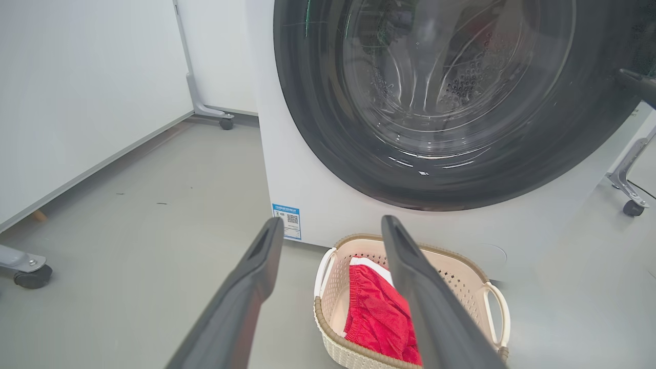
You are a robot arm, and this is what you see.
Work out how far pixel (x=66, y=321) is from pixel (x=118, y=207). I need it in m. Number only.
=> 0.297
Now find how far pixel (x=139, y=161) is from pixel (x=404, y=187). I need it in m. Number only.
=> 0.837
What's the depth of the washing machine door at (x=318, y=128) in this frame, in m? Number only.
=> 0.381
